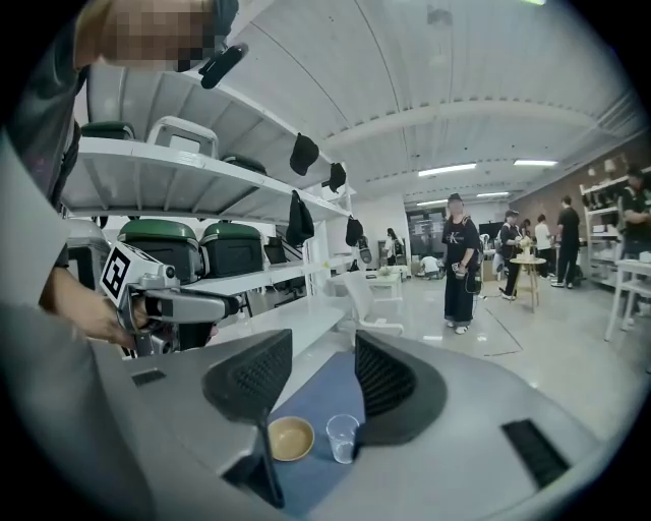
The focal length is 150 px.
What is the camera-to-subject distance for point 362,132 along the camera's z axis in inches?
71.89

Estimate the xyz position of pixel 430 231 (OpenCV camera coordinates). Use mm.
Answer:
(3490, -842, 4542)

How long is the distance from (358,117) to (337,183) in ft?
5.035

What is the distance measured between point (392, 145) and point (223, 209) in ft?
9.472

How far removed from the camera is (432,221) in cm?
445.5

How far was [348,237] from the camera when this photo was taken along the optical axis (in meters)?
1.402

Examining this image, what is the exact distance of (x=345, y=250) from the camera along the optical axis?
16.675 ft

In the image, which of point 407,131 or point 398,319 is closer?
point 398,319

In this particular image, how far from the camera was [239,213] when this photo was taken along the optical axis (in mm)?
1013

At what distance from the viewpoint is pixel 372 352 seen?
0.075 m

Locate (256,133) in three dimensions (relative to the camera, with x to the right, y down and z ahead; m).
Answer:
(-0.432, -0.757, 0.745)

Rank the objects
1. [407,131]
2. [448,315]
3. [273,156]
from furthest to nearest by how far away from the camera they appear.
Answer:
[407,131], [448,315], [273,156]

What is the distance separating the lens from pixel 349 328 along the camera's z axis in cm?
174.9

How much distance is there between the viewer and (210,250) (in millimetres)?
540

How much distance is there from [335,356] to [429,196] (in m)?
5.659

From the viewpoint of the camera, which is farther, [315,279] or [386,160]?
[386,160]

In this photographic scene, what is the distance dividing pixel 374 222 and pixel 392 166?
2066mm
